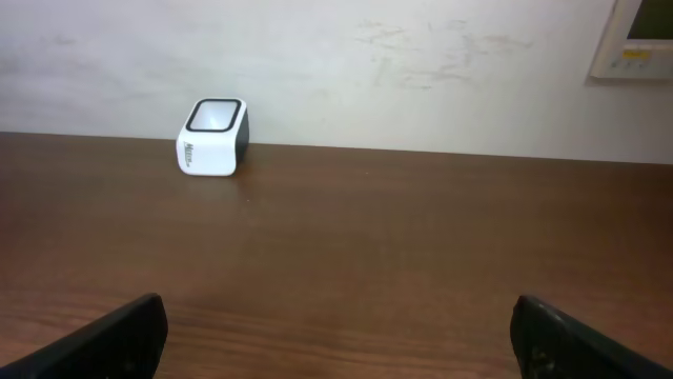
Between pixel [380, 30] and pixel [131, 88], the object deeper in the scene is pixel [131, 88].
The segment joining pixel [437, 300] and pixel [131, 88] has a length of 63 centimetres.
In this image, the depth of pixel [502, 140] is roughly 60 centimetres.
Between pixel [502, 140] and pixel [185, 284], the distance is 54 centimetres.
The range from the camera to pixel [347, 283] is 34 centimetres.
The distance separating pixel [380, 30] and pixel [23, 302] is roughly 55 centimetres.
